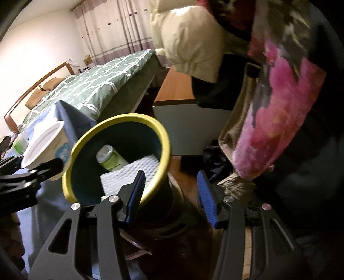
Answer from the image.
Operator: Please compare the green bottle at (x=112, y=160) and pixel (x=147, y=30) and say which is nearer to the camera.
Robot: Going with the green bottle at (x=112, y=160).
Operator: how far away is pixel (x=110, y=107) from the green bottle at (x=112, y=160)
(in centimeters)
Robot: ~75.5 centimeters
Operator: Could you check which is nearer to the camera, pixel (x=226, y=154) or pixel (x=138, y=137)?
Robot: It looks like pixel (x=226, y=154) is nearer.
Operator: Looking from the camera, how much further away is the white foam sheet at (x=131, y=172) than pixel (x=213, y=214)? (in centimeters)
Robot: 22.1 centimeters.
